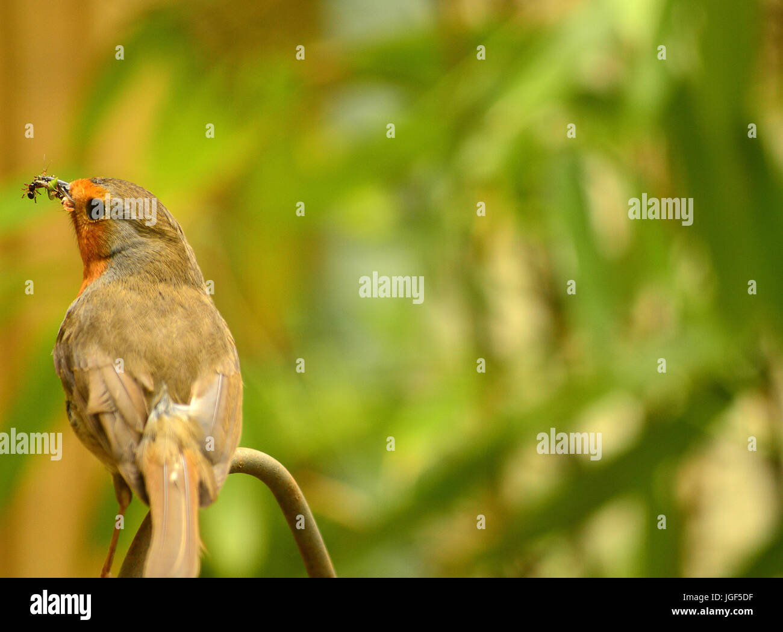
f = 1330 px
<question>What is the distance between the camera and the curved metal rod? Measure in inches. Roughly is fine.</question>
<answer>17 in</answer>
